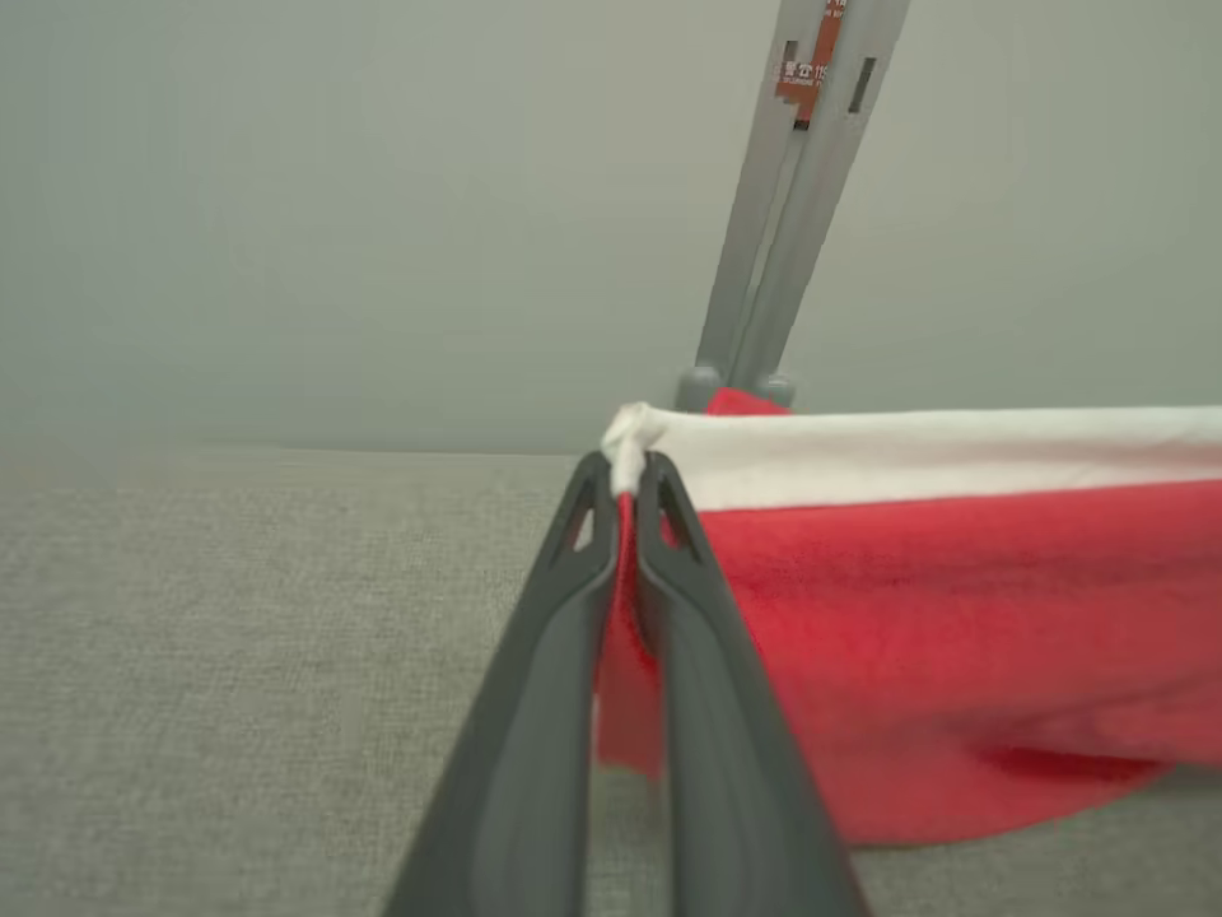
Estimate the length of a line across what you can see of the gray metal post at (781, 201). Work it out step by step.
Real size: about 7.7 cm
Edge pixels: (736, 189), (832, 215)
Apparent size = sqrt((832 - 736)^2 + (215 - 189)^2) = 99 px
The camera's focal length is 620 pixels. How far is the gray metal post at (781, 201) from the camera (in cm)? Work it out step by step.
Depth = focal length * real size / apparent size = 620 * 7.7 / 99 = 48.2 cm
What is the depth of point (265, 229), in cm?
46.1
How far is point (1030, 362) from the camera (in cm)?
57.7
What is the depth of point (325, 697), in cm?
17.4
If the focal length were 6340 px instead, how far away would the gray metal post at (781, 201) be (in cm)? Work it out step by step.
Depth = focal length * real size / apparent size = 6340 * 7.7 / 99 = 493.1 cm
